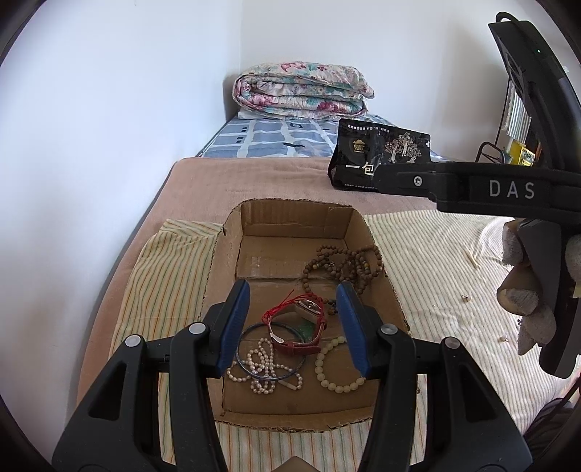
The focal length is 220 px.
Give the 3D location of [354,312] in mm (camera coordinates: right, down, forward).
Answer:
(27, 36, 90)

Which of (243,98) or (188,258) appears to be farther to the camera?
(243,98)

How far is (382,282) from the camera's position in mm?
215

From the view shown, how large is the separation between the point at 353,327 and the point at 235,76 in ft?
4.817

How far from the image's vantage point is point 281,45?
1.138m

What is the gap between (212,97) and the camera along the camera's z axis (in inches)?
30.11

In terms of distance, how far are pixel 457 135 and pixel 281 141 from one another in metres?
1.908

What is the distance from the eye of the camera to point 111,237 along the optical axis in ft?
0.900

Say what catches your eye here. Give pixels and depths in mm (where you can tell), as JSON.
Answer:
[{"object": "brown blanket", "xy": [254, 182], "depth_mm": 475}, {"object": "striped cloth", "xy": [436, 272], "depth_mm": 288}, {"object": "blue bangle", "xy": [247, 334]}, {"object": "folded floral quilt", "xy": [301, 90], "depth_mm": 979}, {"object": "pale bead bracelet", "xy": [333, 366]}, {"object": "black snack bag", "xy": [367, 152], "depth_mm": 428}]

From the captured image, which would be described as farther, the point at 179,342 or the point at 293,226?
the point at 293,226

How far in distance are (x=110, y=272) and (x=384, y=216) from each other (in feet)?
1.587

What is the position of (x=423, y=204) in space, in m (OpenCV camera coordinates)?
(0.297, -0.055, 0.442)

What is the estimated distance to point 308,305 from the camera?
21.9cm

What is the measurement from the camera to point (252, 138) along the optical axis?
78.2 cm

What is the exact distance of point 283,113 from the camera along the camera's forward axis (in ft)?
3.385

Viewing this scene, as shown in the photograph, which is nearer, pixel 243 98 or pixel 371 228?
pixel 371 228

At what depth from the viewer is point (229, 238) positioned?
0.872 ft

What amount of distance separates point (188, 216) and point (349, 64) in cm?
156.2
